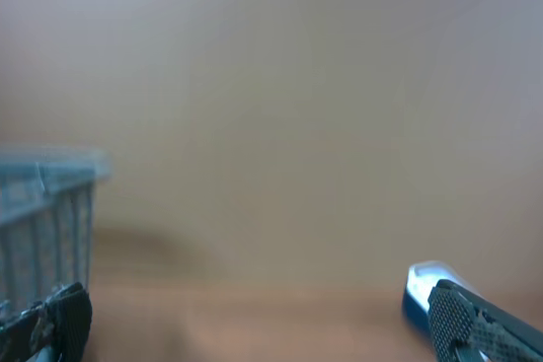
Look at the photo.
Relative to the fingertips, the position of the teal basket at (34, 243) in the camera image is higher.
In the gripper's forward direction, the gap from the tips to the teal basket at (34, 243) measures 16.3 centimeters.
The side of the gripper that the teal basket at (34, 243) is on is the left.
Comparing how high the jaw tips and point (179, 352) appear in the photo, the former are higher.
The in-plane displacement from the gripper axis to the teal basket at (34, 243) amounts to 20.0 centimeters left and 10.2 centimeters down.
